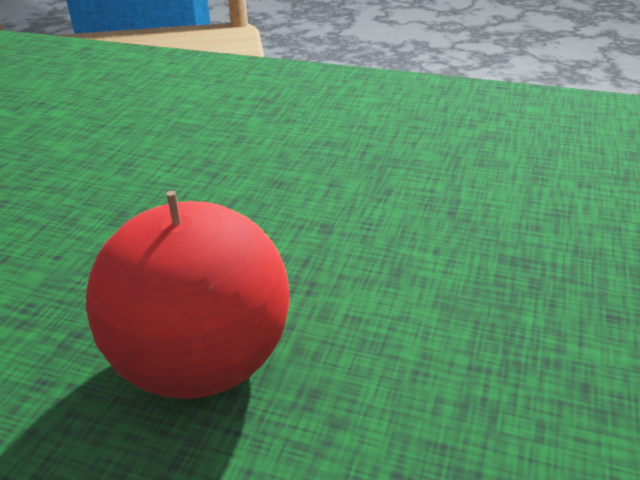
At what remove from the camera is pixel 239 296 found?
0.587ft

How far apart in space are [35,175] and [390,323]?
20.1 centimetres

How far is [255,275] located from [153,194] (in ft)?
0.464

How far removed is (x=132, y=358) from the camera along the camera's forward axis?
179mm

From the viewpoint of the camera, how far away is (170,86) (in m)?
0.412

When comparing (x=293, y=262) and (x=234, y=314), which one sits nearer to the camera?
(x=234, y=314)

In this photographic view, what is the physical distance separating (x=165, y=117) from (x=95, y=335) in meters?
0.214

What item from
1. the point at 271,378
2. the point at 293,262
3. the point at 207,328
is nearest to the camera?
the point at 207,328

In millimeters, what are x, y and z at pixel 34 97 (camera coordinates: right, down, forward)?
(-177, -89, 404)

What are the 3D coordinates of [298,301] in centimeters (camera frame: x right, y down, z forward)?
(-0.8, 2.3, 24.4)

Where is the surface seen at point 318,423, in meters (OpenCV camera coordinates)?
(0.000, 0.056, 0.198)

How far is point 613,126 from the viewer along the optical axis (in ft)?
1.157

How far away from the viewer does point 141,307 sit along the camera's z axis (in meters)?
0.174

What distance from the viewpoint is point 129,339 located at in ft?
0.579

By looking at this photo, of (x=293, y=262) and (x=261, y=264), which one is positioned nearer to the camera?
(x=261, y=264)

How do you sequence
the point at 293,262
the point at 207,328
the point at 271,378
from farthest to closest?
the point at 293,262 > the point at 271,378 > the point at 207,328

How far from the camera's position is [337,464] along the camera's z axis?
187 millimetres

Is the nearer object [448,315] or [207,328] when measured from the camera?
[207,328]

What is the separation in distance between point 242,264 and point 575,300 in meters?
0.131

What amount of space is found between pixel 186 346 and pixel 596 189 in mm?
214

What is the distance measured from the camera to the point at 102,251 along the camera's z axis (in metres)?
0.191

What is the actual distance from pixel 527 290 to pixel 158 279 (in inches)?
5.56

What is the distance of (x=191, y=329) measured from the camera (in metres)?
0.174
